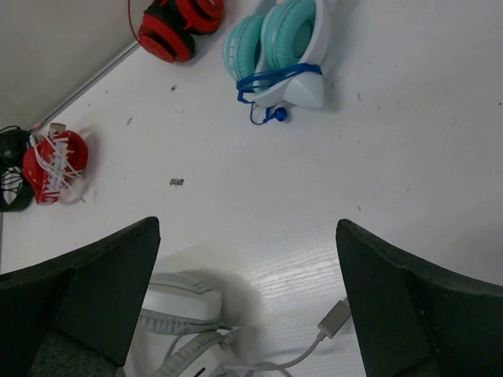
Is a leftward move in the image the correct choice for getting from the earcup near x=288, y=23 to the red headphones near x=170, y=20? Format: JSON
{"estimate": "yes"}
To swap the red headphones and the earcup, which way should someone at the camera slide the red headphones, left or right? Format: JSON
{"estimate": "right"}
